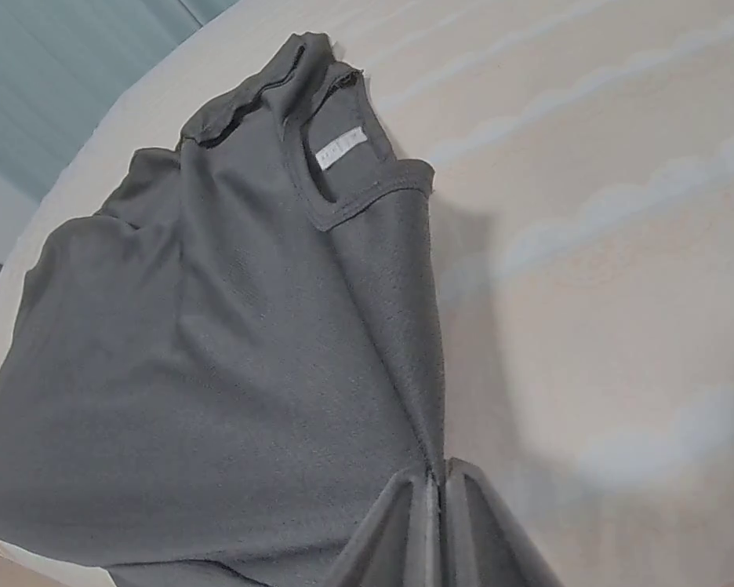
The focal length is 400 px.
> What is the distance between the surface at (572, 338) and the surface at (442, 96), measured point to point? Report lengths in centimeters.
approx. 16.4 cm
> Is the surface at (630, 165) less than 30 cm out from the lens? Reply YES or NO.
YES
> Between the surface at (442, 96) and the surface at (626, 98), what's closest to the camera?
the surface at (626, 98)
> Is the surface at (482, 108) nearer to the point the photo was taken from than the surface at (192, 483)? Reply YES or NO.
NO
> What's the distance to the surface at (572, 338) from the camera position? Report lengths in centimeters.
approx. 11.5 cm
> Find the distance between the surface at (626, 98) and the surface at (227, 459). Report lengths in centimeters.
approx. 22.8 cm
